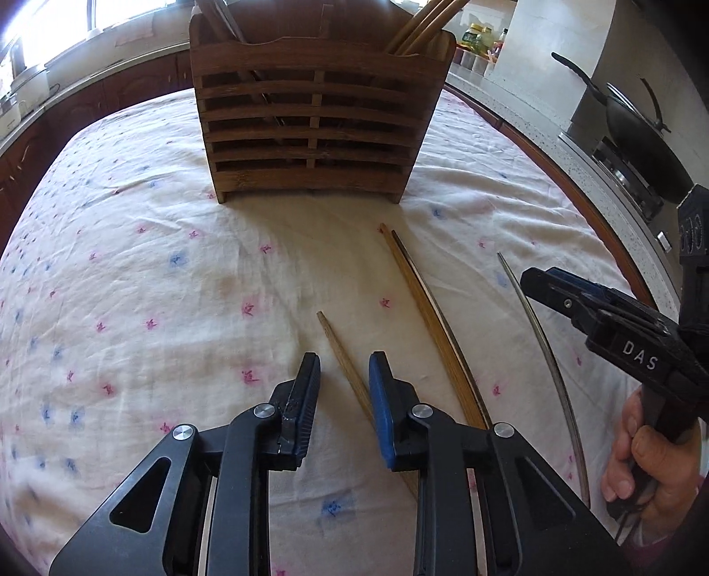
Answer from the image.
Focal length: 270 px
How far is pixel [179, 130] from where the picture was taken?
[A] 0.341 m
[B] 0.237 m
[B] 0.237 m
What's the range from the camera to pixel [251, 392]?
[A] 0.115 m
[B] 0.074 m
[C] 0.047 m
[A] 0.115 m
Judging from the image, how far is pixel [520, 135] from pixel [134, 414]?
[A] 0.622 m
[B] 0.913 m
[A] 0.622 m
